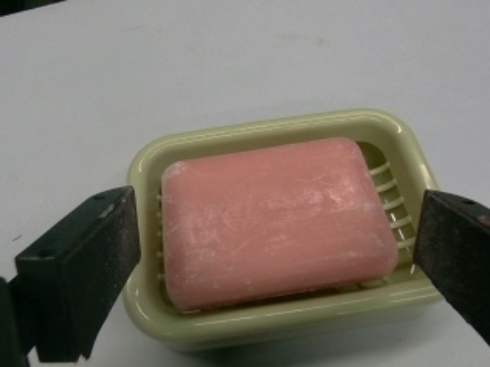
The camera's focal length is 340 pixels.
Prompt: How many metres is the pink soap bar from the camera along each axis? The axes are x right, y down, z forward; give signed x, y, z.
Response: (0.011, 0.012, 0.112)

